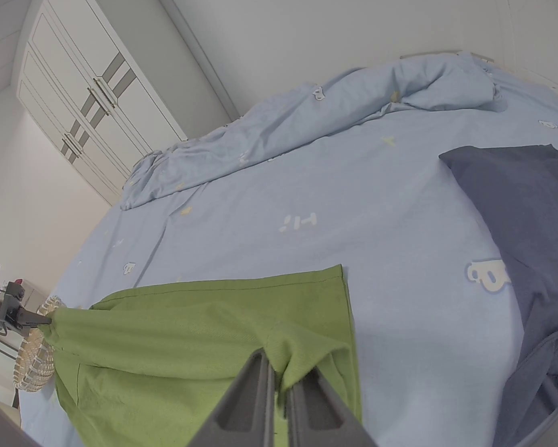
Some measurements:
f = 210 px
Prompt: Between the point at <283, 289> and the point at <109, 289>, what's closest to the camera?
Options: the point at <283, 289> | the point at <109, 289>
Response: the point at <283, 289>

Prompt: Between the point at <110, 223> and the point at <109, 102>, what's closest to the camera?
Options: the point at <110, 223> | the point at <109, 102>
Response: the point at <110, 223>

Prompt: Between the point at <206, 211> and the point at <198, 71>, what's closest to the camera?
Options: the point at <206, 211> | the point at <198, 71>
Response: the point at <206, 211>

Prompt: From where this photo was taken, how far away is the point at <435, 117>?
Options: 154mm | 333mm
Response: 333mm

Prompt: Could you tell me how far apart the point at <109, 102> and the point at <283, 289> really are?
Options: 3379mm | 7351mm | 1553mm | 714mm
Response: 1553mm

